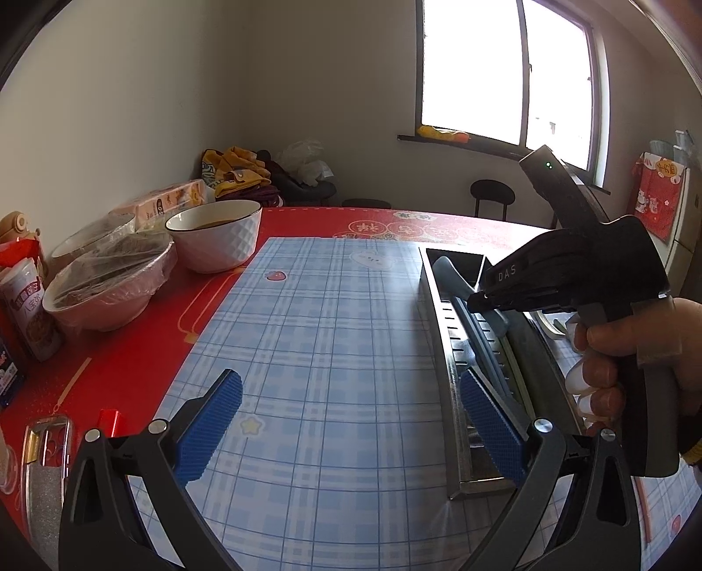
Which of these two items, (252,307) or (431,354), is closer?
(431,354)

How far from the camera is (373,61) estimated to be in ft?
3.04

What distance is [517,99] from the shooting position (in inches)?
40.86

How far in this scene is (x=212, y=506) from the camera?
0.346 feet

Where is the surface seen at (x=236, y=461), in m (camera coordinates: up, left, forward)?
(-0.107, 0.071, 0.135)

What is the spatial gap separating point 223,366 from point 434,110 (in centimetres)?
149.7

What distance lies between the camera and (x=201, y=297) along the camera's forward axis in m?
0.29

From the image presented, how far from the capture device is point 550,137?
1.13 meters

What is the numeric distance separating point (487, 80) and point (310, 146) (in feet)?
3.62

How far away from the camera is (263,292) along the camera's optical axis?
30.4 centimetres

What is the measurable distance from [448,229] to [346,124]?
900mm

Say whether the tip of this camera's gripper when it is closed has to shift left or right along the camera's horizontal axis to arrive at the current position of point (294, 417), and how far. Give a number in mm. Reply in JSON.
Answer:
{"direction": "left", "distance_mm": 37}

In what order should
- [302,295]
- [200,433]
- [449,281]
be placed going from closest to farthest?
[200,433] → [449,281] → [302,295]

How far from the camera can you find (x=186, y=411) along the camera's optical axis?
2.78 inches

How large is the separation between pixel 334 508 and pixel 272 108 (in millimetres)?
1409

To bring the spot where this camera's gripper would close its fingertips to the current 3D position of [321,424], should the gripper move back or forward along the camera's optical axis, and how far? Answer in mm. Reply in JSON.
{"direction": "forward", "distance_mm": 36}

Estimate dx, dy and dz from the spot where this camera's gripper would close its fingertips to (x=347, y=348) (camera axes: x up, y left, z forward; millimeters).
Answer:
(-14, 1, 100)

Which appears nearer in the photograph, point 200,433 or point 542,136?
point 200,433

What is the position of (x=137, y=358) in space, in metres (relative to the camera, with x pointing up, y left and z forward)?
(-0.064, 0.204, 0.197)

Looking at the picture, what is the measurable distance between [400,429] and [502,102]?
1701 mm

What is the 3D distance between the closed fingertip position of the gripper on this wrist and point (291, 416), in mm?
76

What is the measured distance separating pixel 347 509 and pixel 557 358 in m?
0.24

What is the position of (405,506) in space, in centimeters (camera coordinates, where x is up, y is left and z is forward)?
(-12.2, -3.2, 11.6)

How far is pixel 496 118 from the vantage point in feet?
3.70

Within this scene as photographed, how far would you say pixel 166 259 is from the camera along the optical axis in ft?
0.83

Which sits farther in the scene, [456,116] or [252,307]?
[456,116]

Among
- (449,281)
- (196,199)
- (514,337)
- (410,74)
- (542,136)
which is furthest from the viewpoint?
(542,136)
